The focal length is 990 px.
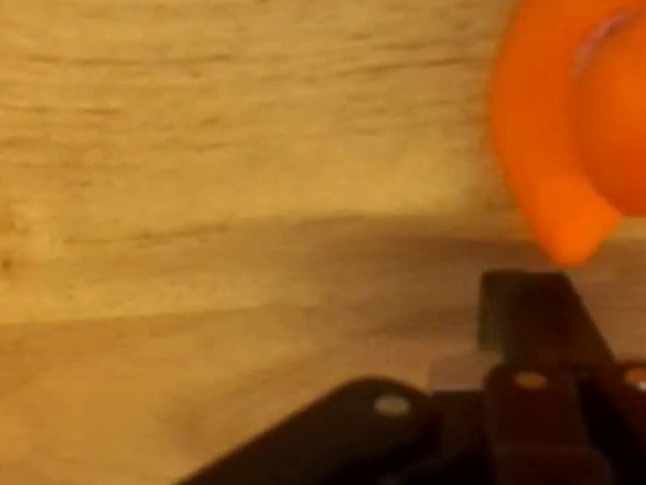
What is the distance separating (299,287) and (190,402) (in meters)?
0.04

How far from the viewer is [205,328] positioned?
199mm

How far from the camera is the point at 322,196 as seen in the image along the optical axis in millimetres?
182

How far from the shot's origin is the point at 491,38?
0.537ft

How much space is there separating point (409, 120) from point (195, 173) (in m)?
0.04

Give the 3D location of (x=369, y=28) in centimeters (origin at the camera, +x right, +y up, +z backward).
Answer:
(0.8, 3.6, -16.6)

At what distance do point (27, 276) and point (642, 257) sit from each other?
0.12m

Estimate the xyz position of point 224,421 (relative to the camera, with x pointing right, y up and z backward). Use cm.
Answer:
(-2.1, -3.8, -21.0)

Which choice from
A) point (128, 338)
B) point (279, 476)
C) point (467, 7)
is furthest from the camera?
point (128, 338)

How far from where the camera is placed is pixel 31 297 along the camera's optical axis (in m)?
0.20

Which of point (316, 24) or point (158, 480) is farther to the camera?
point (158, 480)

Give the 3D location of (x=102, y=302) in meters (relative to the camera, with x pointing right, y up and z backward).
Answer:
(-0.044, -0.012, -0.199)

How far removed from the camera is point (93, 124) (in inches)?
7.10

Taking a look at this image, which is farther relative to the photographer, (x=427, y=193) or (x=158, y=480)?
(x=158, y=480)

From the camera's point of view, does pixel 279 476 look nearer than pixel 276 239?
Yes

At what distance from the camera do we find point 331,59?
0.554 feet

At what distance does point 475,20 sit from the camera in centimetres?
16.3

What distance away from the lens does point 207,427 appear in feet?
0.69

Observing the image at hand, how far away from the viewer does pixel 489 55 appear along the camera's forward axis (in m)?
0.17

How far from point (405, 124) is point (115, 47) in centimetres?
5.2

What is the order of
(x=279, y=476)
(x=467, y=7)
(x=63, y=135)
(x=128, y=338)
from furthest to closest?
1. (x=128, y=338)
2. (x=63, y=135)
3. (x=467, y=7)
4. (x=279, y=476)

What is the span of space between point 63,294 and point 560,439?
0.390 ft

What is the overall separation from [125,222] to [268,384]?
0.147 feet
